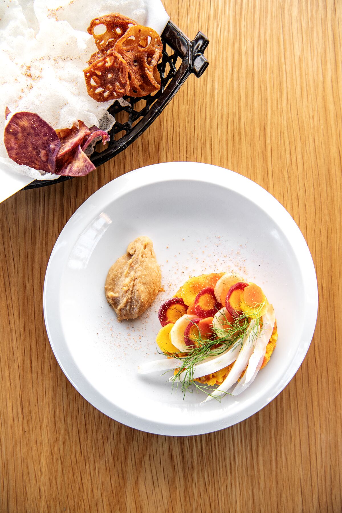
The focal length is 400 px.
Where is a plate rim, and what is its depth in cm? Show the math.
Pixel: (205, 177)
Opposite edges: (150, 432), (213, 165)
Apparent size = sqrt((213 - 150)^2 + (432 - 165)^2) = 274 px
Actual size: about 27.8 cm
Distance = focal length * actual size / apparent size = 400 * 27.8 / 274 = 40.6 cm
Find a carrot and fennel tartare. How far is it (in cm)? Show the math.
Pixel: (215, 334)
Opposite edges: (171, 382), (259, 287)
Apparent size = sqrt((259 - 171)^2 + (382 - 287)^2) = 129 px
Actual size: about 12.9 cm
Distance = focal length * actual size / apparent size = 400 * 12.9 / 129 = 40.0 cm
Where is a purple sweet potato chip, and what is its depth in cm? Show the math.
Pixel: (32, 141)
Opposite edges: (10, 118), (55, 168)
Apparent size = sqrt((55 - 10)^2 + (168 - 118)^2) = 67 px
Actual size: about 6.0 cm
Distance = focal length * actual size / apparent size = 400 * 6.0 / 67 = 35.8 cm
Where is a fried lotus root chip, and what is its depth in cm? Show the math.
Pixel: (141, 59)
Opposite edges: (137, 25), (145, 95)
Apparent size = sqrt((145 - 137)^2 + (95 - 25)^2) = 70 px
Actual size: about 6.3 cm
Distance = focal length * actual size / apparent size = 400 * 6.3 / 70 = 36.0 cm
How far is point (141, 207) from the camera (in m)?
0.417
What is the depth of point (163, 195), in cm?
41.3
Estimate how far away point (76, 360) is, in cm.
39.9
